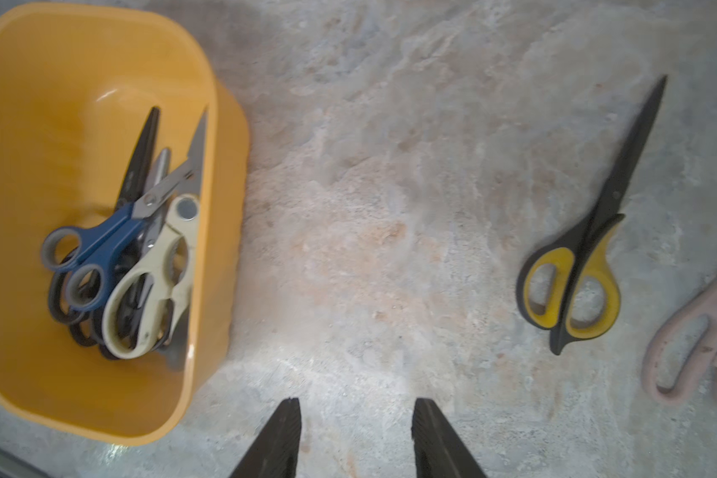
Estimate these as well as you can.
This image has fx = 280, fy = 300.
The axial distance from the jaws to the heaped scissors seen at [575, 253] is 112 mm.
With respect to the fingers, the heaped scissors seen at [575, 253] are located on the right.
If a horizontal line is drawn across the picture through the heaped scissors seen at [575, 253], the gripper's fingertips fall below it.
